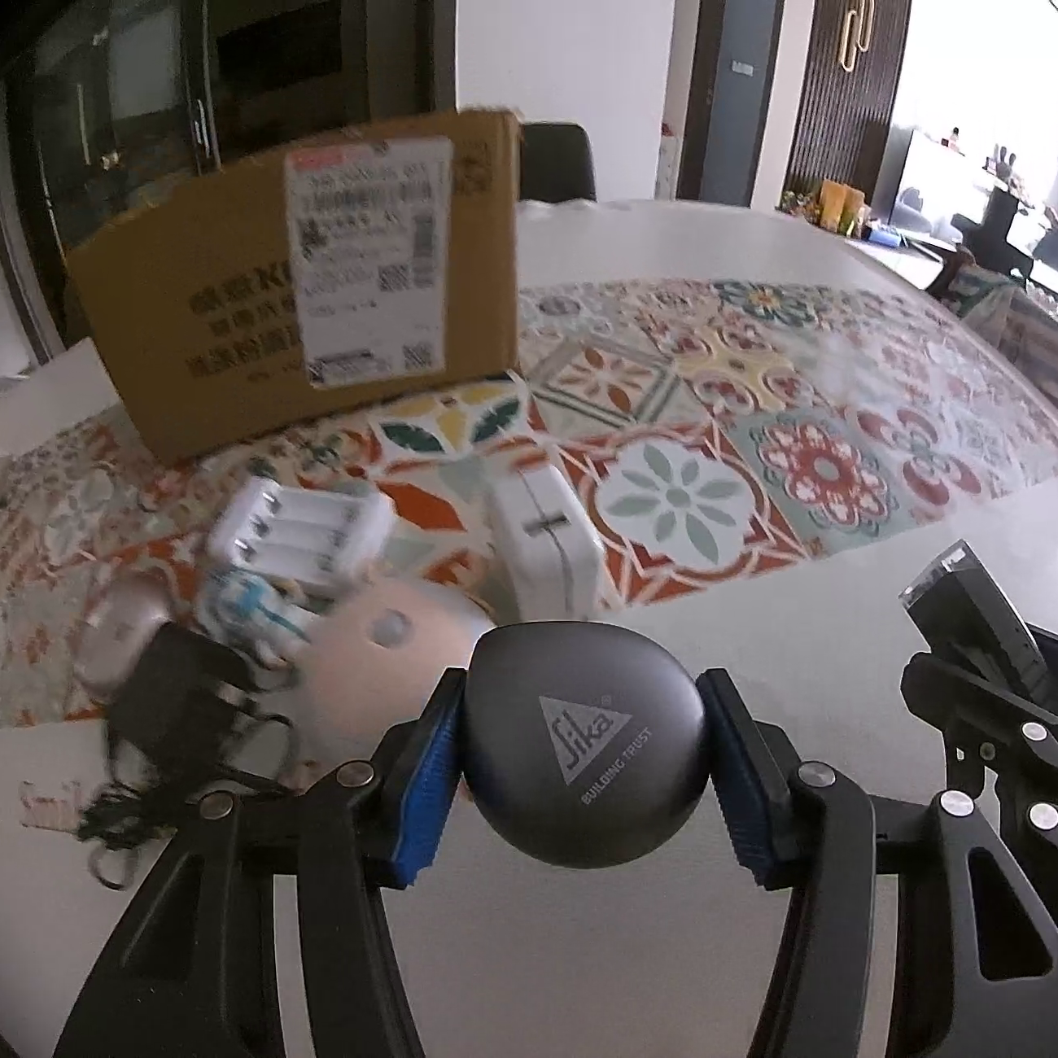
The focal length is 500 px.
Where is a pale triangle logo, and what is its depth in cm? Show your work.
Location: (579, 729)
Edges: (551, 740), (629, 715)
Span in pixels = sqrt((629 - 551)^2 + (740 - 715)^2) = 82 px
True span: about 1.6 cm
Depth = focal length * true span / span in pixels = 500 * 1.6 / 82 = 9.8 cm
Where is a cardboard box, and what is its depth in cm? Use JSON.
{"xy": [190, 299], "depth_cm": 15.5}
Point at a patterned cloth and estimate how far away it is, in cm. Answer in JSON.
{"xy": [736, 427], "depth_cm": 26.0}
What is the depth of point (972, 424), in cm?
29.9
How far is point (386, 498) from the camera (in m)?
0.198
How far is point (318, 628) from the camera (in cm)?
15.3
